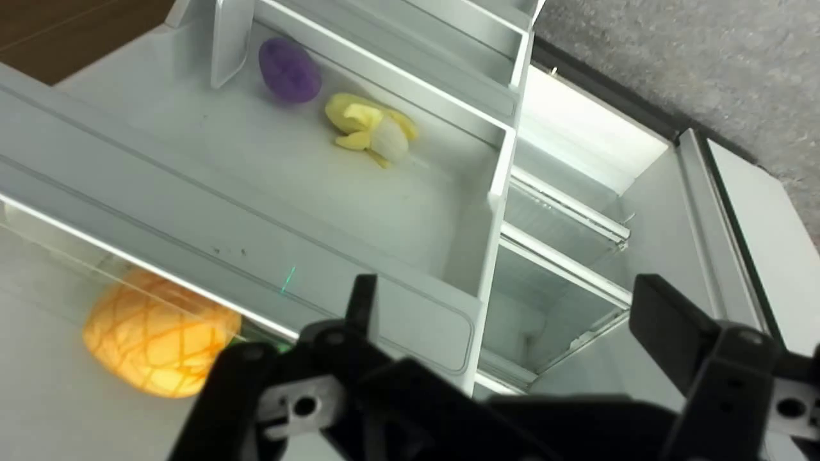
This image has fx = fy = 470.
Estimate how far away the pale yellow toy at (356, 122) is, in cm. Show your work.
Real span ~ 12.3 cm
Edges: (325, 107), (408, 148)
Apparent span = sqrt((408 - 325)**2 + (148 - 107)**2) = 93 px
Depth = focal length * real span / apparent span = 470 * 12.3 / 93 = 62.2 cm
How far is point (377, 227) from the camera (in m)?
0.57
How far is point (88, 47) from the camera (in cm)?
80.7
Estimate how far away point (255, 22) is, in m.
0.61
